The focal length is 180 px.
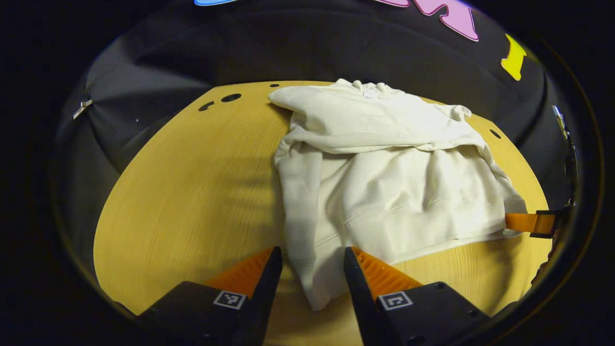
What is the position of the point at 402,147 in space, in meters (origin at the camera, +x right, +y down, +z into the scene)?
(0.135, -0.043, 0.223)

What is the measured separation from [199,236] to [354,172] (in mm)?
185

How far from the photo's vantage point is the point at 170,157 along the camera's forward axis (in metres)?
0.227

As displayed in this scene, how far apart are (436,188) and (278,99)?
28.7cm

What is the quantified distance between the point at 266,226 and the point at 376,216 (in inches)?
4.13

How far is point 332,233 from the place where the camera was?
0.149 meters

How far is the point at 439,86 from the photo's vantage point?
0.342 meters

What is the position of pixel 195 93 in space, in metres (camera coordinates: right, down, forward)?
(-0.363, -0.293, 0.428)

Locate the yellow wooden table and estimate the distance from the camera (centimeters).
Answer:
(194, 196), 17.8 centimeters

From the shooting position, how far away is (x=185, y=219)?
6.20 inches

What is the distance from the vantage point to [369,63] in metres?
0.336

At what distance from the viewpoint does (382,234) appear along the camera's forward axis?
0.453ft

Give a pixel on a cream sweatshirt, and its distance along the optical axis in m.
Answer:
[391,180], 0.181 m

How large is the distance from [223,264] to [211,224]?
4.9cm

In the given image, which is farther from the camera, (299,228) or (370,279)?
(299,228)

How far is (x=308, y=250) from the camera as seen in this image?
130 mm

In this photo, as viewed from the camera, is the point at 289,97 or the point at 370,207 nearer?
the point at 370,207

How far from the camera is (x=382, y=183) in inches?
6.94

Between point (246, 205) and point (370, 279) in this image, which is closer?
point (370, 279)
